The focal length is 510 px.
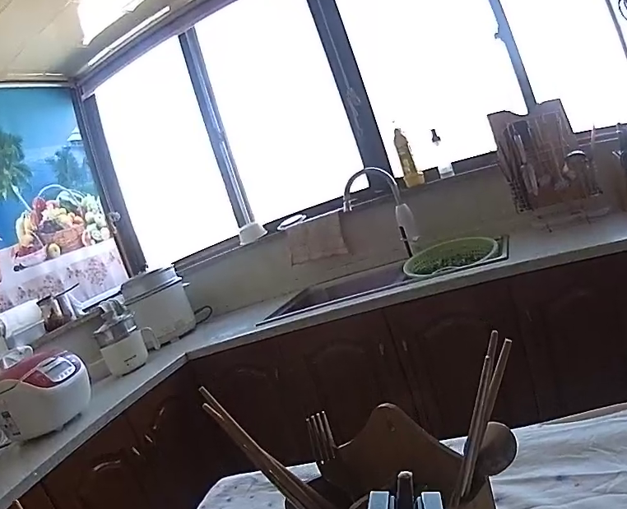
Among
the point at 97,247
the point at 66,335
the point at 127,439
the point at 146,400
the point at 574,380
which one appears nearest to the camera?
the point at 574,380

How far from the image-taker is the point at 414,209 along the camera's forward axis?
1832 millimetres

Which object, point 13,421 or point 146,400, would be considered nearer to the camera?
point 13,421

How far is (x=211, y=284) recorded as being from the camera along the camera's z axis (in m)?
2.25

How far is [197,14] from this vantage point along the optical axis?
85.97 inches

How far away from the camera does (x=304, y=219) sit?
2.07 m

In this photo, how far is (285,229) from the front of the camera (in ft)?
6.76

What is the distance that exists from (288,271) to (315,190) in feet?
1.25

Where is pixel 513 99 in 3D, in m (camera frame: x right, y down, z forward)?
(0.741, -0.644, 1.824)

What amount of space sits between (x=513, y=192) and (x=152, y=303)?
139.9 centimetres

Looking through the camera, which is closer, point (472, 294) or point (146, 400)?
point (472, 294)

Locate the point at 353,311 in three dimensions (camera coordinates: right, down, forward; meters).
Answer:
(0.112, 0.160, 1.418)

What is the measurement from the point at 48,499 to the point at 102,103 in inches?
82.52

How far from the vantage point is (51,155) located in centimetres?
222.0

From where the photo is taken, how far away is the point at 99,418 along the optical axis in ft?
4.13

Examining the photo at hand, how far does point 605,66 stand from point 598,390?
1269 millimetres

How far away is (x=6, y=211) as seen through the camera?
6.258 ft

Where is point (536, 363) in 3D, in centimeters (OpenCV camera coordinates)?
(60.4, 28.1, 125.7)

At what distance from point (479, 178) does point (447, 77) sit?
18.91 inches

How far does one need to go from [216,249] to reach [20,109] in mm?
1238

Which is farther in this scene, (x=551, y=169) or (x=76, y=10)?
(x=76, y=10)

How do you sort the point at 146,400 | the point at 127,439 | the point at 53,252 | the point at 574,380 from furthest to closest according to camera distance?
the point at 53,252, the point at 146,400, the point at 127,439, the point at 574,380

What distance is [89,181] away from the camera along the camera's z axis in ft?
7.94
